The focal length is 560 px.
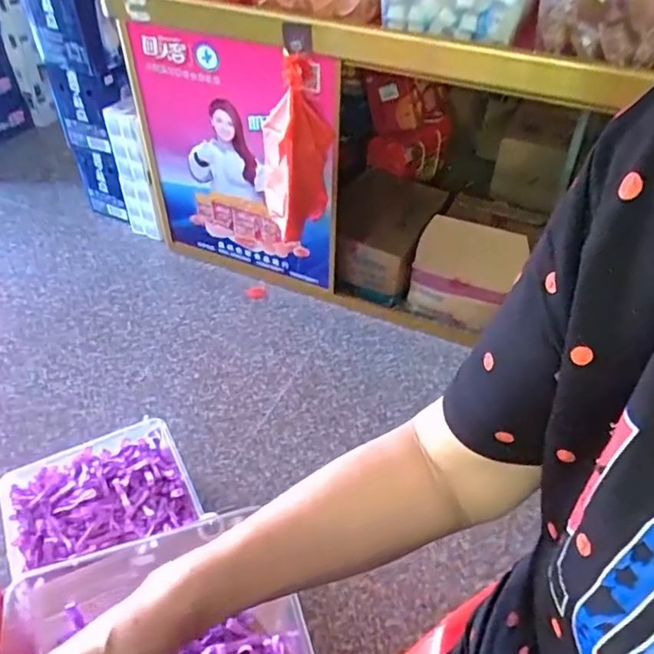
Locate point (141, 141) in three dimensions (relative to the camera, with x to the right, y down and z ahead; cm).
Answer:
(-55.7, -55.7, 169.0)

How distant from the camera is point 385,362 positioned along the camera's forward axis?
1.486 m

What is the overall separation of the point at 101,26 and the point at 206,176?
0.497 meters

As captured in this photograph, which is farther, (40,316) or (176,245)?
(176,245)

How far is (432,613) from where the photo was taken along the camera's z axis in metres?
1.017

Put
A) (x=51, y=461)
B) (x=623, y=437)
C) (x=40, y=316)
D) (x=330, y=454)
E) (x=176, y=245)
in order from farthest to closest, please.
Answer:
(x=176, y=245) > (x=40, y=316) > (x=330, y=454) > (x=51, y=461) > (x=623, y=437)

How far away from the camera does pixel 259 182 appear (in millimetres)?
1494

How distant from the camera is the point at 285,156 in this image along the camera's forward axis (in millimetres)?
1317

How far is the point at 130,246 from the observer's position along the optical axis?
1848mm

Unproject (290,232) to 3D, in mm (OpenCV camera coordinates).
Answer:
(-93, -242, 1436)

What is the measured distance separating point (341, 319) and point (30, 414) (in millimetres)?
831

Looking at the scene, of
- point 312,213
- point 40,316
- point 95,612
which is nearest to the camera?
point 95,612

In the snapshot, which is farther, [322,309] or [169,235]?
[169,235]

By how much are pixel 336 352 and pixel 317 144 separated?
0.529 meters

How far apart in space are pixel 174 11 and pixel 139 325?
0.808 m

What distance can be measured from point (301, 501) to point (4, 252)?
189.9 cm

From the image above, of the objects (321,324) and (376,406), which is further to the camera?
(321,324)

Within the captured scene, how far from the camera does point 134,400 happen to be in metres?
1.366

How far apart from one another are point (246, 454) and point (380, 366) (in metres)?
0.428

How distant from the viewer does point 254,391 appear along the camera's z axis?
138.8cm

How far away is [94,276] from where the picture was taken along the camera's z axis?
1719 mm

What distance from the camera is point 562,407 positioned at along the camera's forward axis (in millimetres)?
277

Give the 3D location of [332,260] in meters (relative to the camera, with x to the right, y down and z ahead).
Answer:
(0.016, -0.190, 1.607)
